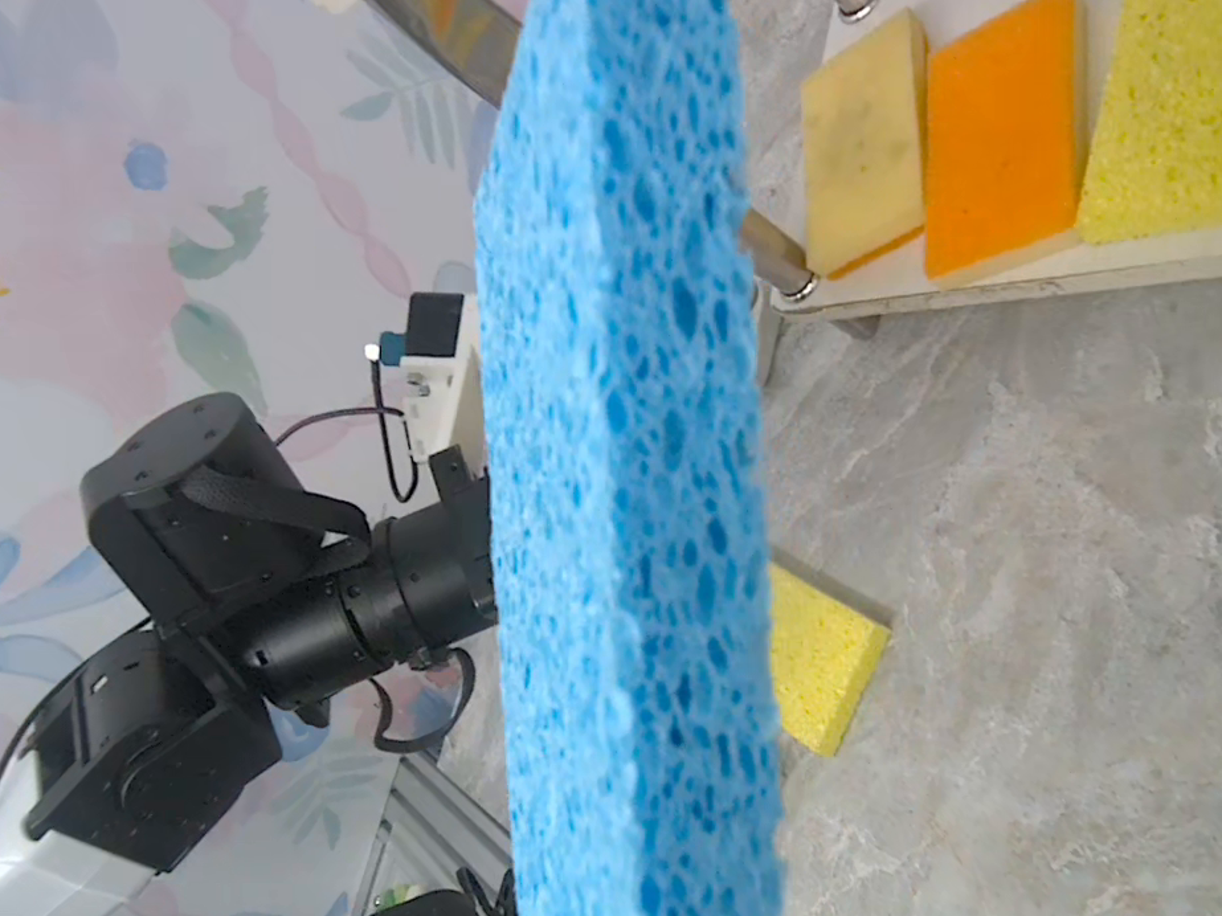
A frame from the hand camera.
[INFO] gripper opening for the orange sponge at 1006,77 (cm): 7
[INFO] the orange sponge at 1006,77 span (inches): 5
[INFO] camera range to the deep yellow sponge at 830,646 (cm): 51
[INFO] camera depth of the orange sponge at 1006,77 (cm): 41
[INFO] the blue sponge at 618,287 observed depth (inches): 3
